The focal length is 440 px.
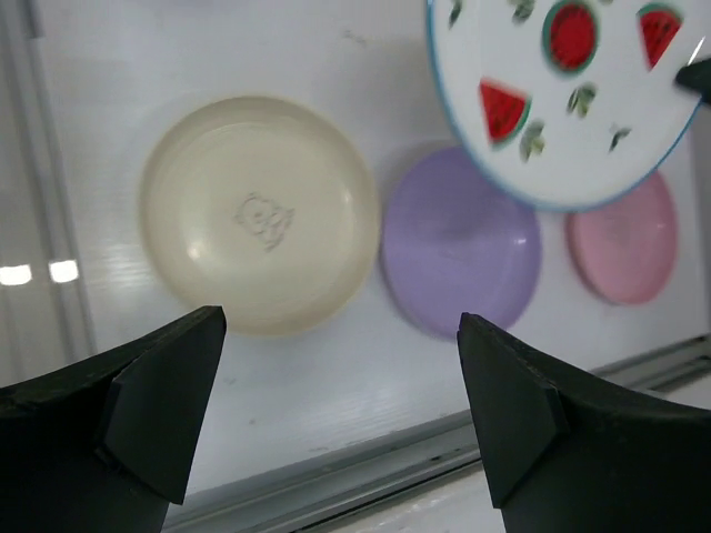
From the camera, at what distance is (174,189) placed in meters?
0.343

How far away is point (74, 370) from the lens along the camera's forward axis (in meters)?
0.090

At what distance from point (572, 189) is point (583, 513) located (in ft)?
0.762

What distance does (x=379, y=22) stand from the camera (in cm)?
42.8

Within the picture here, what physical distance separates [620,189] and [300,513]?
0.358 meters

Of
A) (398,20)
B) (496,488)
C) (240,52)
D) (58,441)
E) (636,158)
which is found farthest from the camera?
(398,20)

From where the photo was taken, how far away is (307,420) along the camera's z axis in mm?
383

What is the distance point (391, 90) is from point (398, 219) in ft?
0.422

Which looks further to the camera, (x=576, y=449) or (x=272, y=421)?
(x=272, y=421)

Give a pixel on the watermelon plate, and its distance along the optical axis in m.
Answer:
(567,94), 0.253 m

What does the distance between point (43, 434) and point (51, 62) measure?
34.7 centimetres

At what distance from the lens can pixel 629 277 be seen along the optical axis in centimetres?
57.4

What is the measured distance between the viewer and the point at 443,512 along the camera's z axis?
43.1 centimetres

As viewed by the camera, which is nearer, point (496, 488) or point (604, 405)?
point (604, 405)

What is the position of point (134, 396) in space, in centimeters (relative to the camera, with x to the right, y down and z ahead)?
(-4.7, 2.7, 9.2)

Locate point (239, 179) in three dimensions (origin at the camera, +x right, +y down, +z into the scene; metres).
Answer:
(-0.097, -0.076, 0.364)

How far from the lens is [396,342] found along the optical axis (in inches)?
16.62

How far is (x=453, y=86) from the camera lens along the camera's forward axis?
229 mm
